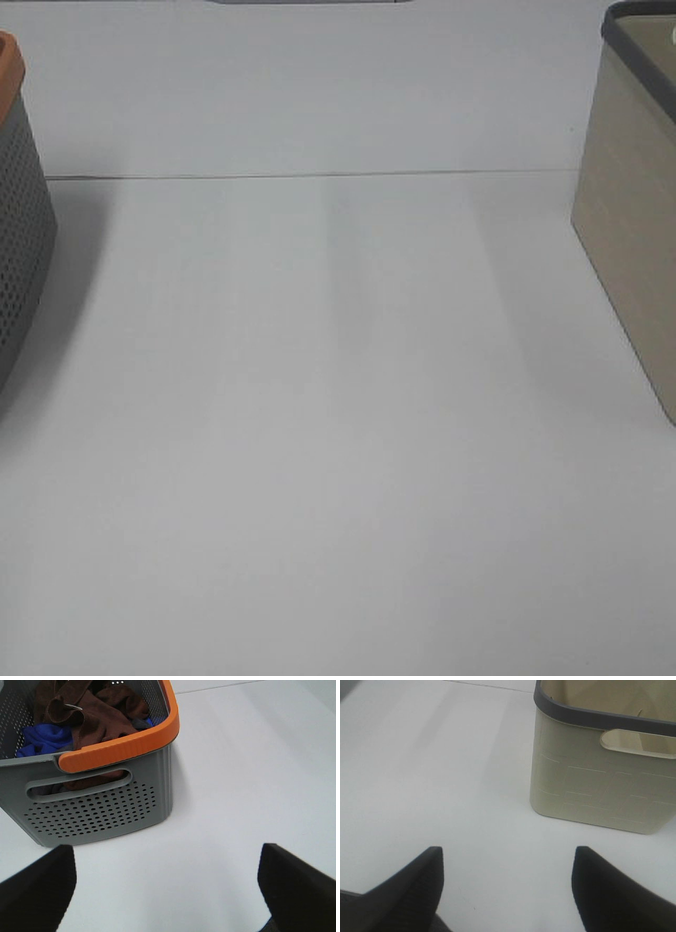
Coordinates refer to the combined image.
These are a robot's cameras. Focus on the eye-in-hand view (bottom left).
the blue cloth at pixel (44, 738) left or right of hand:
Left
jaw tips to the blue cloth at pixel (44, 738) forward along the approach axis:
362 mm
